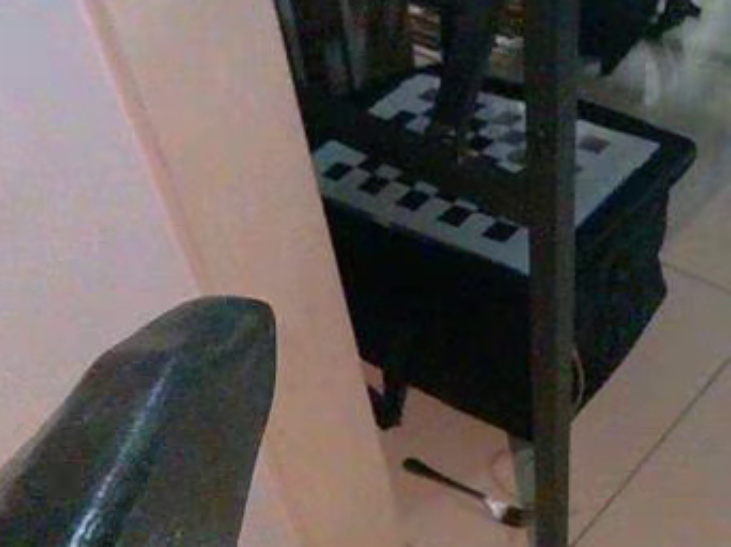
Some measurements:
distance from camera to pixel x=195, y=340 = 3.3 inches
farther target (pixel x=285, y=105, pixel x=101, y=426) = Pixel x=285, y=105
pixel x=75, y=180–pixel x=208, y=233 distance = 3.5 inches
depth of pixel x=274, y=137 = 20.6 inches
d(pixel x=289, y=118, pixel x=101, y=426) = 18.2 inches
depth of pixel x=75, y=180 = 18.0 inches
